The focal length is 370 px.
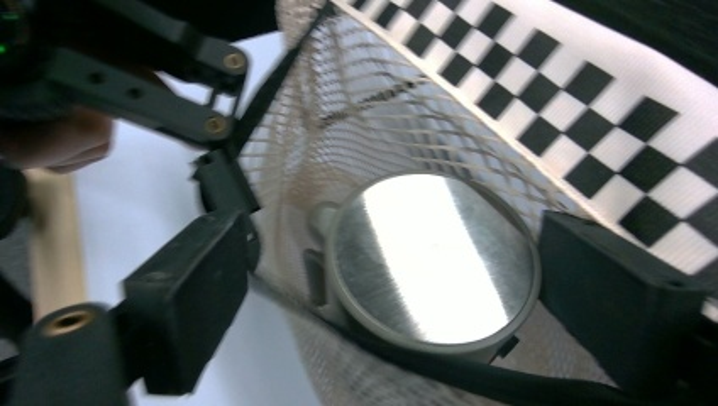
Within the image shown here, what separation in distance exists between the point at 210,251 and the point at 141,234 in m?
0.290

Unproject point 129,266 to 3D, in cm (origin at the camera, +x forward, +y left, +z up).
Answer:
(30.0, 18.8, -5.3)

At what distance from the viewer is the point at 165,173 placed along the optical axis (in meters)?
0.353

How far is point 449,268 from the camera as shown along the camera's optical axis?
9.1cm

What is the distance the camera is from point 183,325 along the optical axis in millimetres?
63

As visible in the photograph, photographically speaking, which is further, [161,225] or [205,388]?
[161,225]

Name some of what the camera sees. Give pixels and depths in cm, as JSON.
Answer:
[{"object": "round canister", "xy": [432, 257], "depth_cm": 9.2}]

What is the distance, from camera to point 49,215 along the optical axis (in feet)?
1.141

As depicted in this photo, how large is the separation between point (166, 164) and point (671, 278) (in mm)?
386

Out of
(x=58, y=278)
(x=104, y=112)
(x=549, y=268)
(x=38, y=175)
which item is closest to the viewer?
(x=549, y=268)

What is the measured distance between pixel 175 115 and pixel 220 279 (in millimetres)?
68

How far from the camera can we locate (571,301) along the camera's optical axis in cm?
8.2

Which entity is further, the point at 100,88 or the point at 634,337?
the point at 100,88

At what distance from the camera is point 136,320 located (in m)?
0.060

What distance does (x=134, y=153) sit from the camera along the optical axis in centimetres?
36.8

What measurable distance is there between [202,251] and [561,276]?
8.0cm

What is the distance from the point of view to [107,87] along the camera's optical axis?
0.108m

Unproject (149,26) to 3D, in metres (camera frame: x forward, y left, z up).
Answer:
(0.130, 0.074, 0.063)
